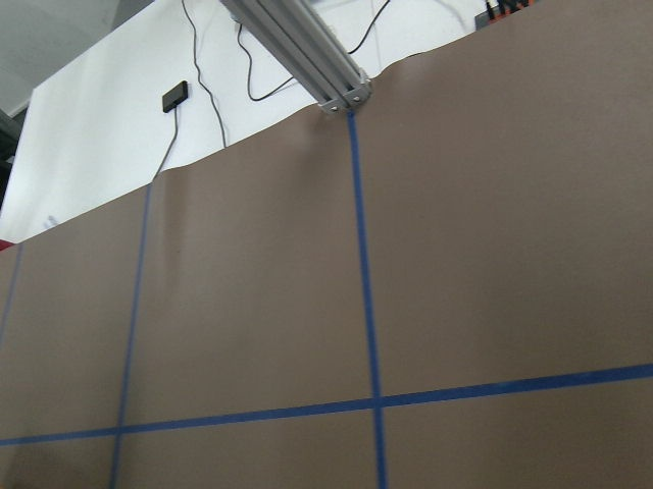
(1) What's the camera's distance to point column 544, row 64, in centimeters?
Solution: 49.7 centimeters
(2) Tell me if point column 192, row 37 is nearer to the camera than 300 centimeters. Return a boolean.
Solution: true
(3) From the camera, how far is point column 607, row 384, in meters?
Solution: 0.382 meters
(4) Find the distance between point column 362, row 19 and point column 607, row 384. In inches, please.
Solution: 27.1 inches
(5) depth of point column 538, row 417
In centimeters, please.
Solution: 40.1 centimeters
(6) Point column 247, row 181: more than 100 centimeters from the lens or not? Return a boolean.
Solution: false
